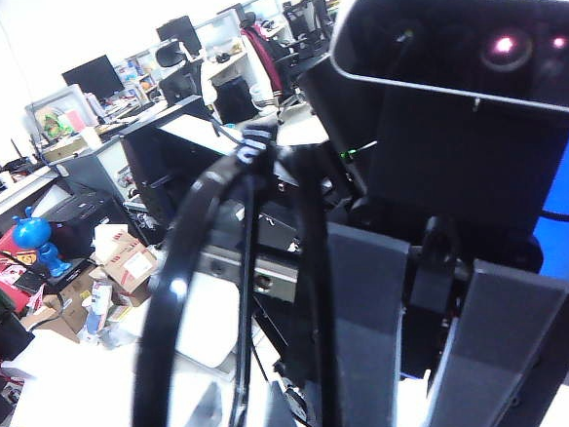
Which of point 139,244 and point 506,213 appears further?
point 139,244

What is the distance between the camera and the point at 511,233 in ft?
0.423

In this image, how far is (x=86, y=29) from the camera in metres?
3.631

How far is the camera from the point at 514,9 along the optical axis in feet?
0.281

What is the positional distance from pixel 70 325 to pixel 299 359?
2543 mm

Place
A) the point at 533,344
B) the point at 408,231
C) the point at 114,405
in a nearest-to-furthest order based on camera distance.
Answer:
the point at 533,344 < the point at 408,231 < the point at 114,405

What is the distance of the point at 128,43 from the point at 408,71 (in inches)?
170.83

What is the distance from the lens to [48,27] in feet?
11.125

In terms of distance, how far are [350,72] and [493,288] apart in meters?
0.064

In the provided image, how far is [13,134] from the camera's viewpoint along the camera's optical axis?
10.132ft

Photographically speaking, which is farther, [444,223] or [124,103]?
[124,103]

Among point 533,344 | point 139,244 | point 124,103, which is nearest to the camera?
point 533,344

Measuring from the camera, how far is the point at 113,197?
106.83 inches

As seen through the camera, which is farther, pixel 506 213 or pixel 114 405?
pixel 114 405

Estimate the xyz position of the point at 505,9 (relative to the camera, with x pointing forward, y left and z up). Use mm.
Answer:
(87, -43, 40)

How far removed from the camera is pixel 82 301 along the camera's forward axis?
2432 mm

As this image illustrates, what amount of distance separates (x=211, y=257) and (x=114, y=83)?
398.0 cm

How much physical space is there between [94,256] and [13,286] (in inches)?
23.36

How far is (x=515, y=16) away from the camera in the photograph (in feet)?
0.285

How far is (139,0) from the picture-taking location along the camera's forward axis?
4.106 meters

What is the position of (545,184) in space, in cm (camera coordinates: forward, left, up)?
(12.2, -7.1, 0.8)

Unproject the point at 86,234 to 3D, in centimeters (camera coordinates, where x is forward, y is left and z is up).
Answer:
(251.3, 112.3, -11.9)

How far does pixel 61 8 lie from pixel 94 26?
27.0 cm
